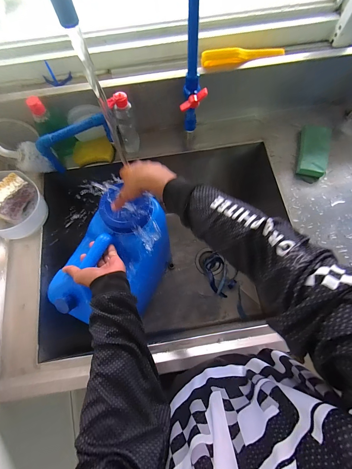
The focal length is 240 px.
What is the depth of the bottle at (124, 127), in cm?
58.0
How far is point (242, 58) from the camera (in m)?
0.525
